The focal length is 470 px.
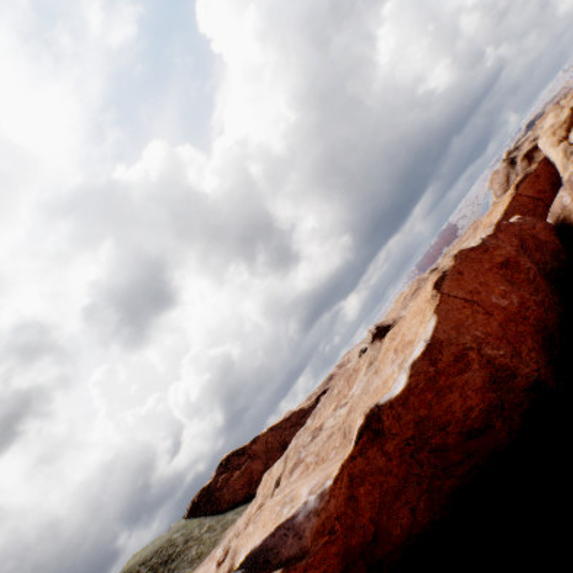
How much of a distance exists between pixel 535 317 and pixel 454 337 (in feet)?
26.3

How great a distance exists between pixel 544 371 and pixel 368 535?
44.6ft

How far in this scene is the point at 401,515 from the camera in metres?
21.4

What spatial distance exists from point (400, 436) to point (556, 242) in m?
24.7

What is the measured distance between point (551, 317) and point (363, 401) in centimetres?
1257

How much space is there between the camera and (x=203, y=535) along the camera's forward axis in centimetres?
5435

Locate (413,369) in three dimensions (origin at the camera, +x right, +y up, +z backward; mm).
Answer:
(6036, -4063, -22107)

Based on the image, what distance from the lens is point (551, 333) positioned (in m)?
28.3

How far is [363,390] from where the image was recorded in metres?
30.2

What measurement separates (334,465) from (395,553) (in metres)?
4.84

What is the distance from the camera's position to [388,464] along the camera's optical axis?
2145 centimetres

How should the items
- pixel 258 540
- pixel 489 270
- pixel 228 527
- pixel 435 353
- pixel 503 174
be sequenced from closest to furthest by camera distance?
pixel 258 540 → pixel 435 353 → pixel 489 270 → pixel 228 527 → pixel 503 174

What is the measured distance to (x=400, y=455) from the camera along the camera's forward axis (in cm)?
2177

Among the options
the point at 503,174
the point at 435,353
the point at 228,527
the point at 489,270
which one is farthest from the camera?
the point at 503,174

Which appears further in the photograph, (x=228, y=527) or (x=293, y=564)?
(x=228, y=527)

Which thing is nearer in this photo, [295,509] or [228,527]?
[295,509]

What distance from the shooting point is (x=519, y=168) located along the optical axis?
220 feet

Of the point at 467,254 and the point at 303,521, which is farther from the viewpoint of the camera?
the point at 467,254

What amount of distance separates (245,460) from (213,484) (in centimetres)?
575

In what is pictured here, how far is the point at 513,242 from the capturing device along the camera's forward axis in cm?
3416

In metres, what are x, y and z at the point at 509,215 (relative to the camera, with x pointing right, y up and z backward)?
(23.05, 7.08, -49.66)

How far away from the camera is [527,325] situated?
27.0 metres

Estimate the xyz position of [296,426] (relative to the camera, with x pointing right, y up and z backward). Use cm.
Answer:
(154, -2129, -6851)
